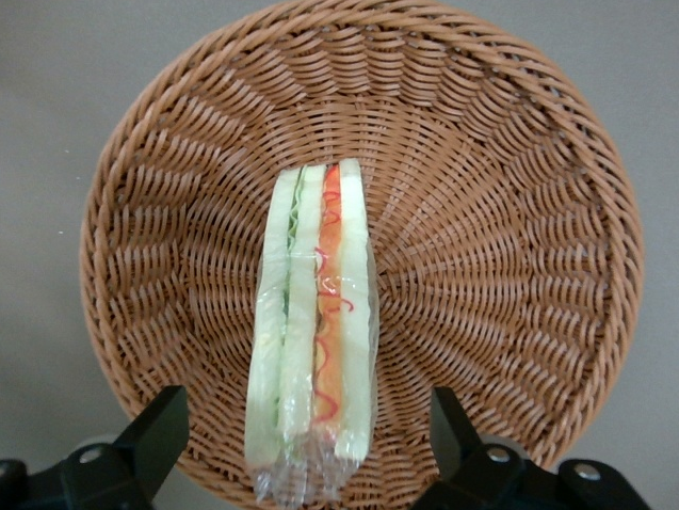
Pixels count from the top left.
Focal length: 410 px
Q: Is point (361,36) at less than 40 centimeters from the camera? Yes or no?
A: yes
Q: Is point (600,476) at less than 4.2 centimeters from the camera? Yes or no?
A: no
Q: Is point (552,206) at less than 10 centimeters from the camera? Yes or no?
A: no
